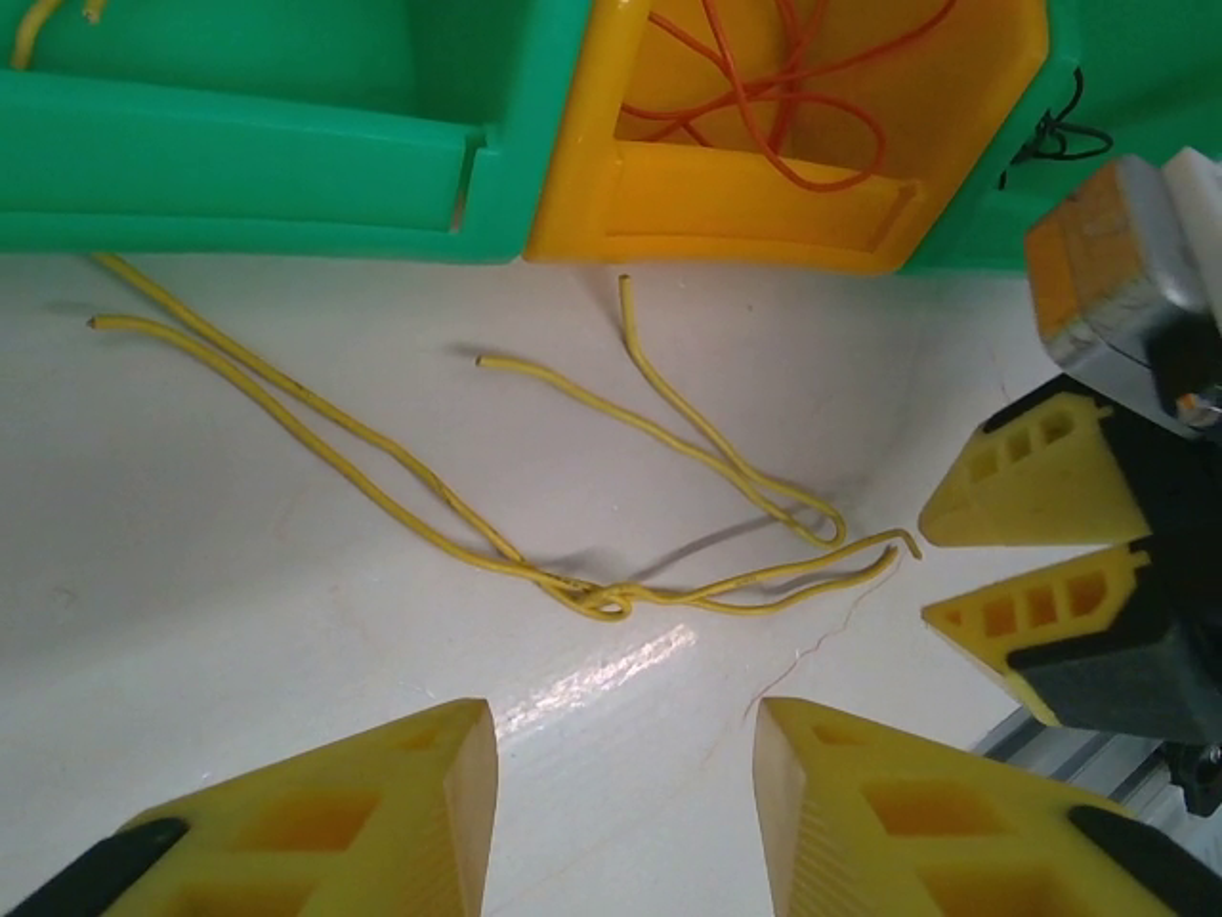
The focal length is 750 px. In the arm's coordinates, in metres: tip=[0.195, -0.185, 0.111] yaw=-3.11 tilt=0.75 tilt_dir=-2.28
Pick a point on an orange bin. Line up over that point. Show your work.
Orange bin: at (625, 195)
Going straight down, the gripper lands at: (407, 636)
Error right in the image ≈ 0.033 m
Error up in the image ≈ 0.095 m
Image right, in the arm's axes = (cos(yaw), sin(yaw)) = (cos(-3.11), sin(-3.11)) = (-1.000, -0.032)
Image up, in the arm's axes = (-sin(yaw), cos(yaw)) = (0.032, -1.000)
Move = error right · image right + error up · image up = 0.033 · (-1.000, -0.032) + 0.095 · (0.032, -1.000) = (-0.030, -0.096) m
Target = tip + move = (0.195, -0.185) + (-0.030, -0.096) = (0.165, -0.281) m
Distance to move = √((-0.030)² + (-0.096)²) = 0.101 m
Already lined up (within 0.02 m)? 0.101 ≥ 0.02, so no
